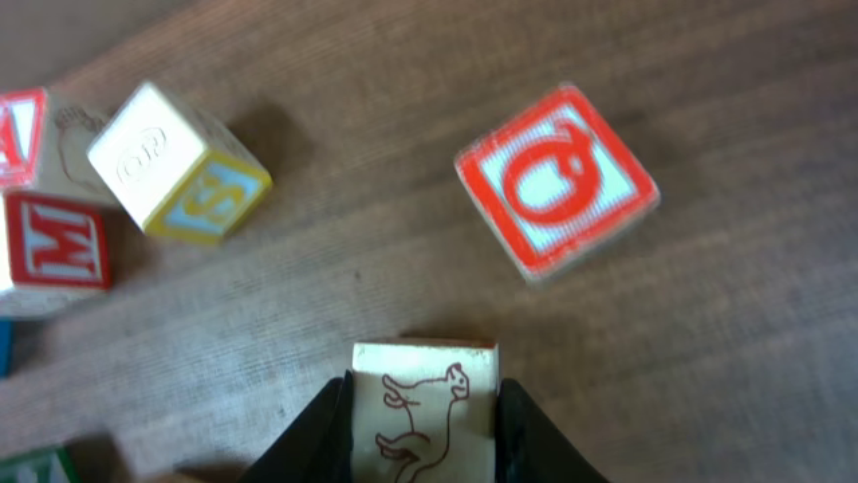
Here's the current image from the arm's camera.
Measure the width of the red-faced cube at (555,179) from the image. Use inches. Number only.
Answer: 1.2
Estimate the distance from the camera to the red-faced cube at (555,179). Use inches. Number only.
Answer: 3.5
